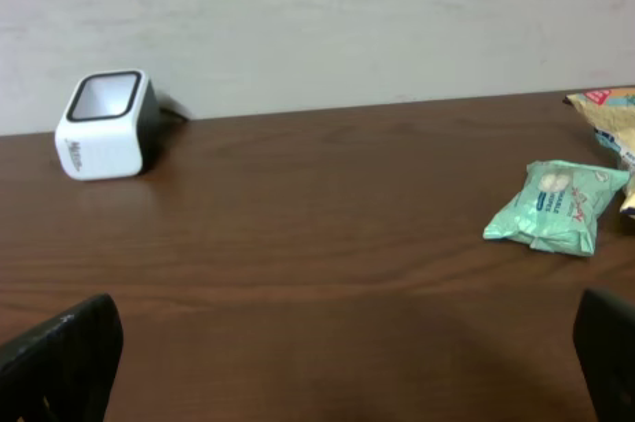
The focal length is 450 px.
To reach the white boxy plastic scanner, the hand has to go left.
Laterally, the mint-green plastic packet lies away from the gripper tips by 16.8 cm to the right.
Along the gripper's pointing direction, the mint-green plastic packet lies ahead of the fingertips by 24.2 cm.
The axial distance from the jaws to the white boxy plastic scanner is 36.6 cm.
